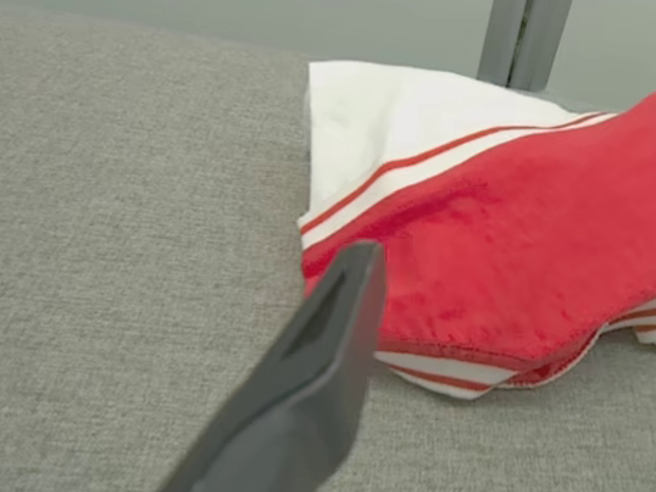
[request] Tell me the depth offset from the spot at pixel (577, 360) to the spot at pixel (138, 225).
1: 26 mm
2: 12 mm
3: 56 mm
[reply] 3
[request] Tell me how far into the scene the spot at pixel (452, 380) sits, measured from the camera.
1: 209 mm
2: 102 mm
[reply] 1
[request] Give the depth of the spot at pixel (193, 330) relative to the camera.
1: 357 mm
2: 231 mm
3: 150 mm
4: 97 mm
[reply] 2
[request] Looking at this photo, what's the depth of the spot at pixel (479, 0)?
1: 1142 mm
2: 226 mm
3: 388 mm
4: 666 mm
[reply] 4
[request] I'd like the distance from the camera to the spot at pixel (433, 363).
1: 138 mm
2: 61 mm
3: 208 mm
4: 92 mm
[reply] 3
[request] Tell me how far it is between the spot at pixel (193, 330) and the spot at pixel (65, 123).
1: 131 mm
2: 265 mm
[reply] 1
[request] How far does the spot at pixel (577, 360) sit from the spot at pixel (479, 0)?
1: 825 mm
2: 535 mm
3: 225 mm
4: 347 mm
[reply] 2
